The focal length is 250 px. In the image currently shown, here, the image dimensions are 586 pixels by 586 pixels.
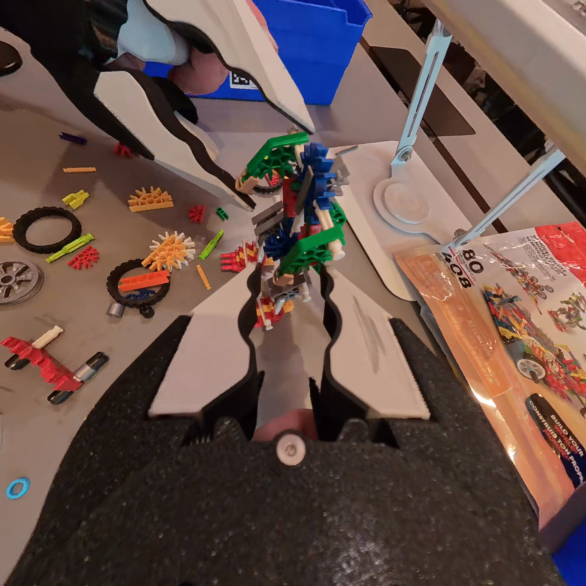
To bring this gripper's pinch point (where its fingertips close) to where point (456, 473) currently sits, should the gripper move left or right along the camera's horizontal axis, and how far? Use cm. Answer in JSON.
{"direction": "right", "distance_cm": 3.4}

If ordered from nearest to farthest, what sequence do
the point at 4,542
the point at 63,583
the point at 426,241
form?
the point at 63,583
the point at 4,542
the point at 426,241

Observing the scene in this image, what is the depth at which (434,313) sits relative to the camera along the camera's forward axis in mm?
235

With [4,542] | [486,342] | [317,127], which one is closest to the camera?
[4,542]

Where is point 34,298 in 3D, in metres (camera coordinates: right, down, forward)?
(-0.198, 0.005, 0.188)

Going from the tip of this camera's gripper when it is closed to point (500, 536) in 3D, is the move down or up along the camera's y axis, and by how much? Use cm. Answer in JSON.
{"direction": "down", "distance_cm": 5.5}

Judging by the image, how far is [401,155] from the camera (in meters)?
0.32

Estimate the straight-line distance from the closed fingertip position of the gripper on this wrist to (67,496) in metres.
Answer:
0.13

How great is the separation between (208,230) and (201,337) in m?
0.18

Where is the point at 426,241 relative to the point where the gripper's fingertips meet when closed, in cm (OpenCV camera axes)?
(15.9, -4.7, 14.2)

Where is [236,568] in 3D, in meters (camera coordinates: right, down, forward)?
(-0.009, 0.042, 0.037)

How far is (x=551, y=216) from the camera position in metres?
0.38

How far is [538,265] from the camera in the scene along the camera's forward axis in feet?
1.03

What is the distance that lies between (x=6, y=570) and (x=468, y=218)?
50.6 cm

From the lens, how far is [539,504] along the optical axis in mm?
182

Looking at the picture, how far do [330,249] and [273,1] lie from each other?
304mm

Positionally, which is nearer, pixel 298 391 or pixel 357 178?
pixel 298 391

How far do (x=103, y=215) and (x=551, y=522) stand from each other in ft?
1.52

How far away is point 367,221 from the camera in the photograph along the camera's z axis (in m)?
0.29

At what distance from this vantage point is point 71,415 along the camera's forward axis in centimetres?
16.5

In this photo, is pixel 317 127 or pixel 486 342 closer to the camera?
pixel 486 342

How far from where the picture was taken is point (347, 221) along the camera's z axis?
0.928 ft

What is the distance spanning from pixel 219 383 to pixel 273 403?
13.9cm

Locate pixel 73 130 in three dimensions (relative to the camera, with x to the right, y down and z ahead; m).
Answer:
(-0.230, -0.171, 0.258)

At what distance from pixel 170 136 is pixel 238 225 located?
11.7cm

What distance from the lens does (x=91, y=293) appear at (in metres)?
0.20

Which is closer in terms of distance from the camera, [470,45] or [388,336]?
[388,336]
